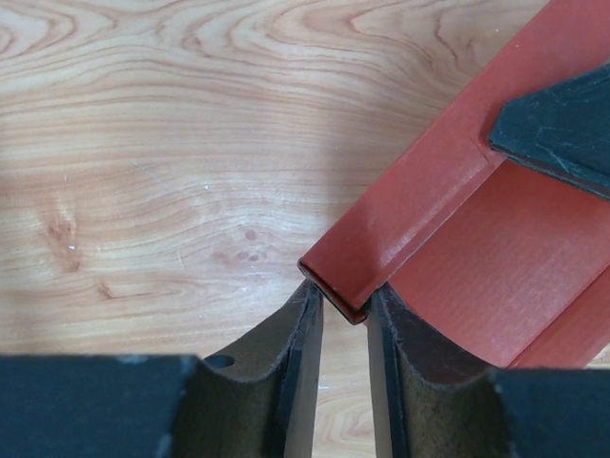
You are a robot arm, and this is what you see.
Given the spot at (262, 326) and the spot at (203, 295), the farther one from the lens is the spot at (203, 295).
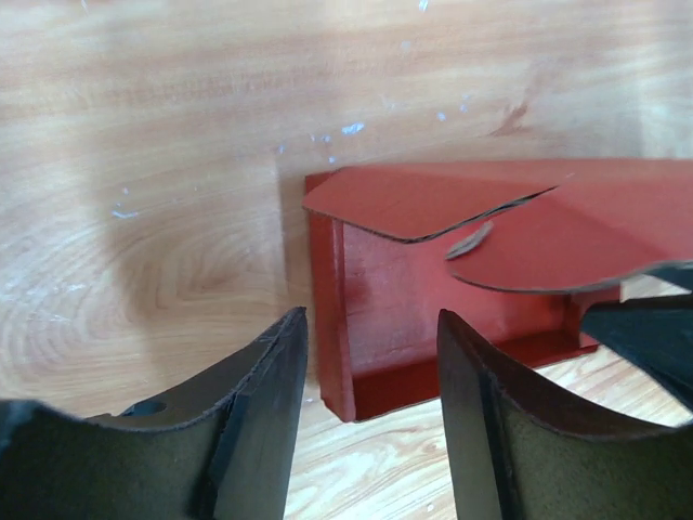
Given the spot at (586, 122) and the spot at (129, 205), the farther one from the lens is the spot at (586, 122).
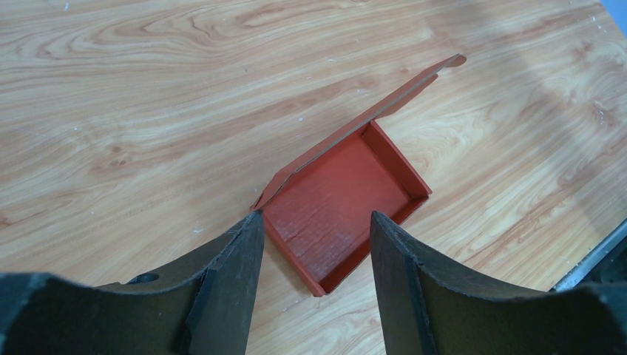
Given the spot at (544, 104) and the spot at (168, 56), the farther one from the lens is the spot at (544, 104).
